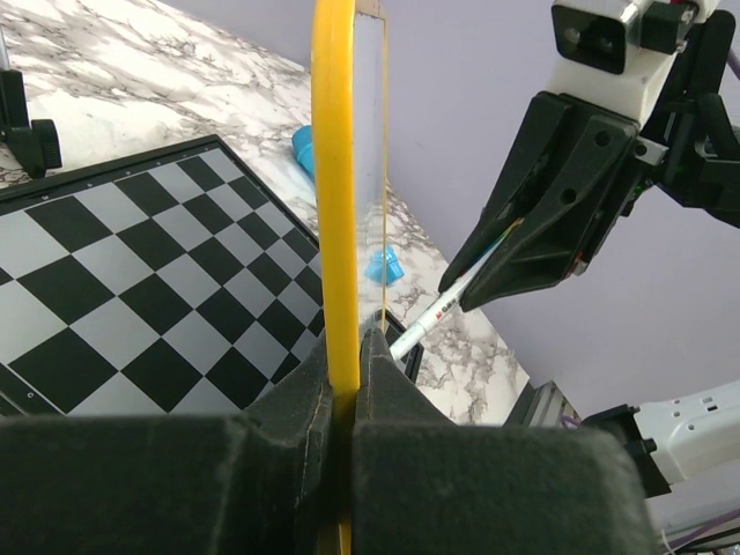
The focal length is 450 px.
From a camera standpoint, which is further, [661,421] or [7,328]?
[661,421]

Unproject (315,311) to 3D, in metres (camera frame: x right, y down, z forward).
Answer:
(-0.051, 0.025, 0.402)

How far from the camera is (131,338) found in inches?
10.35

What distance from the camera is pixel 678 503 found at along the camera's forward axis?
2.379ft

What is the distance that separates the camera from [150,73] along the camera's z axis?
478mm

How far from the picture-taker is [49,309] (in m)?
0.240

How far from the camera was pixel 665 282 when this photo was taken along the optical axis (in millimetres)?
679

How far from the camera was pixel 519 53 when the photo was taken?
28.71 inches

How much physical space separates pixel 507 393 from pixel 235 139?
1.630 ft

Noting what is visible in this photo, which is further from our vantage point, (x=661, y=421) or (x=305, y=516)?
(x=661, y=421)

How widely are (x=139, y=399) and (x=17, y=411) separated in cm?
5.4

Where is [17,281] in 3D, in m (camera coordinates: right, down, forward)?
(-0.189, -0.001, 0.238)

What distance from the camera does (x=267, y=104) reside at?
2.117ft

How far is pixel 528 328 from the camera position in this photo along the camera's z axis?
78.4cm

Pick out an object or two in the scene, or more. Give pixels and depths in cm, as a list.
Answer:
- chessboard (127, 289): 28.0 cm

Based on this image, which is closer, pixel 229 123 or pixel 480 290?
pixel 480 290

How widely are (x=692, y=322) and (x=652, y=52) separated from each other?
58.4 cm

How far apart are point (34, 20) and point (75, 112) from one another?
4.43 inches
